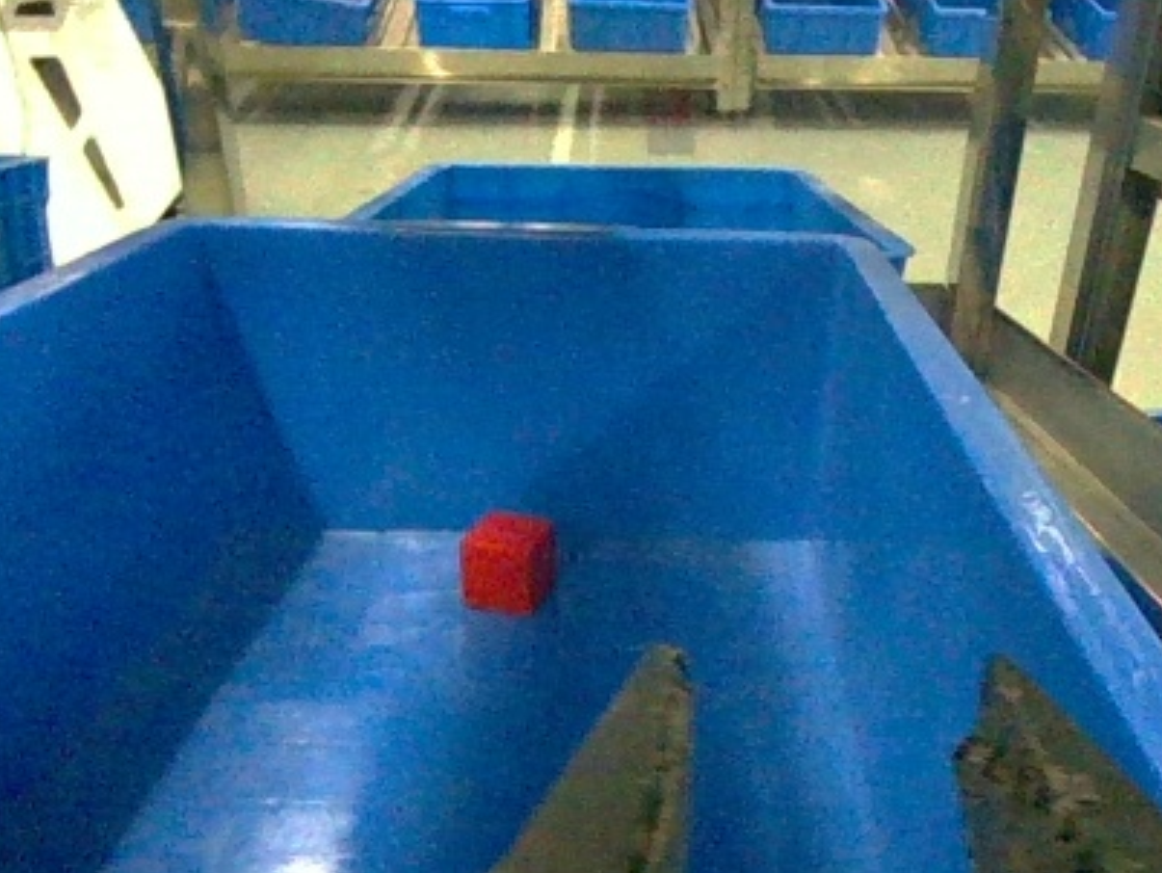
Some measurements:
How far from the camera would you say the magnetic block at pixel 504,559 is? Measure in mm.
Answer:
545 millimeters.
For my lab report, what is the width of the magnetic block at pixel 504,559? Measure in mm.
Answer:
45 millimeters.
